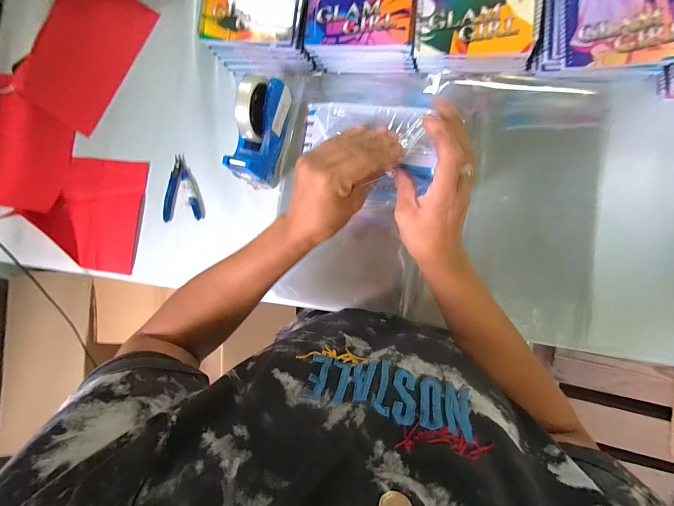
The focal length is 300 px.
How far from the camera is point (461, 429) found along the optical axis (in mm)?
208

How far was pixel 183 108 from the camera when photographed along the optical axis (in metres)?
0.556

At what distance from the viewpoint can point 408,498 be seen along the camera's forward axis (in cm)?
16.1

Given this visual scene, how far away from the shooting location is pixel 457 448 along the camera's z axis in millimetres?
193

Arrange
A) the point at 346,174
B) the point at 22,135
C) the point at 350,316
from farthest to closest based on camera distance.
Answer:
the point at 22,135, the point at 350,316, the point at 346,174

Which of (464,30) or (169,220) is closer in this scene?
(464,30)

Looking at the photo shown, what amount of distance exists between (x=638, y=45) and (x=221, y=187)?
61.4cm

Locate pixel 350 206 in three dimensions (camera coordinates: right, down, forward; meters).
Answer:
(0.013, -0.043, 0.272)

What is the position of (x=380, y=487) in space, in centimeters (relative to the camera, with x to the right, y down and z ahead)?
(2.4, 12.9, 16.6)

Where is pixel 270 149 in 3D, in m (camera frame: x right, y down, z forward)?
(-0.104, -0.165, 0.475)

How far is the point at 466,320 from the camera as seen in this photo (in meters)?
0.294

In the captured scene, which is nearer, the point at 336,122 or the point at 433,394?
the point at 433,394

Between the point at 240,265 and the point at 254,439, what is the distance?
0.542 feet

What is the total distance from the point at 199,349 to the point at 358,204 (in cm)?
23.5

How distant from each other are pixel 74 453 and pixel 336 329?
0.648 ft

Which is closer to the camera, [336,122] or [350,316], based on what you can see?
[336,122]

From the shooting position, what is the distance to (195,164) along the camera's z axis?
21.44 inches

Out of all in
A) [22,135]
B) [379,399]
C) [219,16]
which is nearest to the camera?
[379,399]

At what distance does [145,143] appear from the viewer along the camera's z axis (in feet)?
1.835

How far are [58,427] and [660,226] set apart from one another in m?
0.691

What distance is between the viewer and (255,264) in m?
0.303

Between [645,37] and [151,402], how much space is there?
63.9 centimetres

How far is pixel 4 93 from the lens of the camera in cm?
59.8
